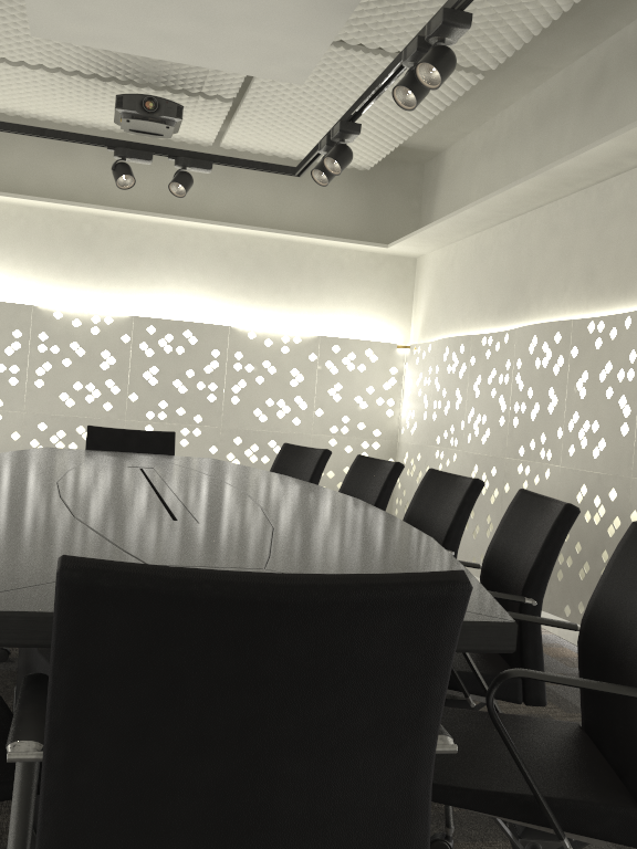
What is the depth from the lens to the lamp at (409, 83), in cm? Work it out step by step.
Edge pixels: (421, 33), (403, 109)
Real span across the view ≈ 24.3 cm
Span in the image = √((421 − 403)² + (109 − 33)²) = 78 px
Focal length ≈ 980 px
Distance from the camera = focal length × real span / span in the image = 980 × 24.3 / 78 = 305.3 cm
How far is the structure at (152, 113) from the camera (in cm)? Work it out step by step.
Edge pixels: (114, 109), (182, 120)
Real span across the view ≈ 34.5 cm
Span in the image = √((182 − 114)² + (120 − 109)²) = 69 px
Distance from the camera = focal length × real span / span in the image = 980 × 34.5 / 69 = 490.0 cm
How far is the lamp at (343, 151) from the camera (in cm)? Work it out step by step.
Edge pixels: (349, 120), (332, 175)
Real span across the view ≈ 23.2 cm
Span in the image = √((349 − 332)² + (175 − 120)²) = 58 px
Distance from the camera = focal length × real span / span in the image = 980 × 23.2 / 58 = 392.0 cm
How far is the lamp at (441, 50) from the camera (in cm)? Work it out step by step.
Edge pixels: (455, 8), (426, 87)
Real span across the view ≈ 24.2 cm
Span in the image = √((455 − 426)² + (87 − 8)²) = 84 px
Distance from the camera = focal length × real span / span in the image = 980 × 24.2 / 84 = 282.3 cm
